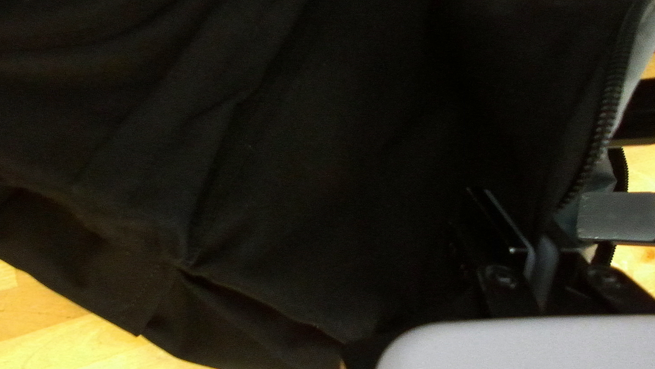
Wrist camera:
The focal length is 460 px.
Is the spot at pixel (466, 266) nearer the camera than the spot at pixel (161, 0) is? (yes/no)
yes

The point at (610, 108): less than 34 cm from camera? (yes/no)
yes

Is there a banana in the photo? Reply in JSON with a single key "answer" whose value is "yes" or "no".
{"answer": "no"}

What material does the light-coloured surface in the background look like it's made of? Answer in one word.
Wood

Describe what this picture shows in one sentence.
A close-up view of black fabric with a zipper along its edge, lying on a light wooden surface, with parts of a grey and black gripper at the lower right.

